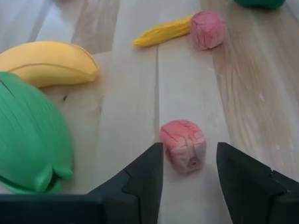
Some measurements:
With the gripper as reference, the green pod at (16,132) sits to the left.
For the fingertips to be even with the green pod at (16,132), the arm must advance 0.006m.
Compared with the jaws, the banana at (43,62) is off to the left.
